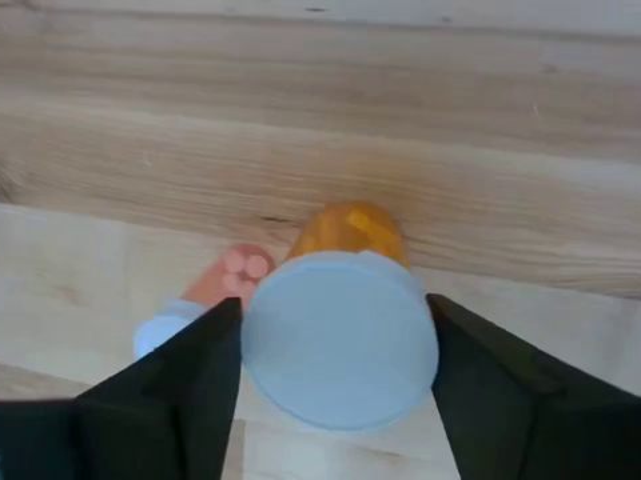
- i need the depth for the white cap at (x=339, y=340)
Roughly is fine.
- around 4 inches
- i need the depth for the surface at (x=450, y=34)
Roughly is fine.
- around 5 inches
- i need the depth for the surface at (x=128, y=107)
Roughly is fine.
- around 6 inches
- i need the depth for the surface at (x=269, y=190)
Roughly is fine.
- around 6 inches
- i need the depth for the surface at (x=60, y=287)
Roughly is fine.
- around 7 inches
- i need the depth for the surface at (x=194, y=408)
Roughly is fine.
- around 3 inches
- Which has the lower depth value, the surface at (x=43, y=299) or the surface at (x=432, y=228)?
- the surface at (x=432, y=228)
